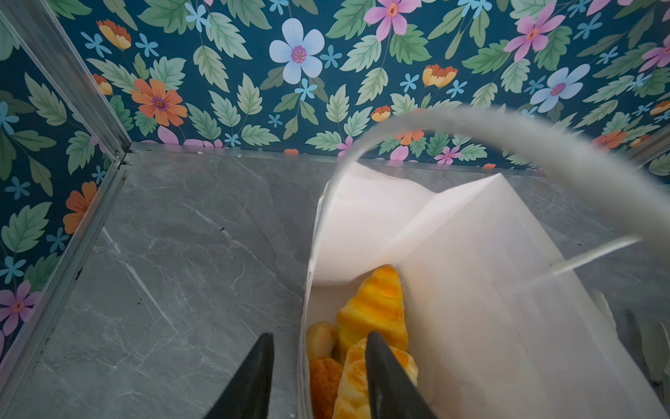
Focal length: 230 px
Tell me the distance from the viewpoint to the point at 287,375.
A. 30.0 cm B. 72.8 cm C. 46.8 cm D. 19.3 cm
-> A.
For the log: distance between the point at 246,232 and the point at 58,327?
A. 25.0 cm B. 54.6 cm
-> A.
How far do you reckon the point at 373,132 is from the point at 524,74?
A. 14.5 cm B. 28.2 cm
-> B.
Relative to the camera, is the point at 58,327 nearer than the point at 553,95?
A. No B. Yes
-> B.
Find the distance between the point at 524,74 and the camera.
A. 42.5 cm B. 25.5 cm
-> A.
Tell me how far into the scene the point at 246,232 sits, measured from the camera.
A. 19.4 cm B. 27.7 cm C. 39.5 cm D. 13.5 cm
-> C.
Depth to the point at 373,132, please.
A. 24.7 cm B. 48.0 cm C. 12.7 cm D. 6.5 cm
-> B.
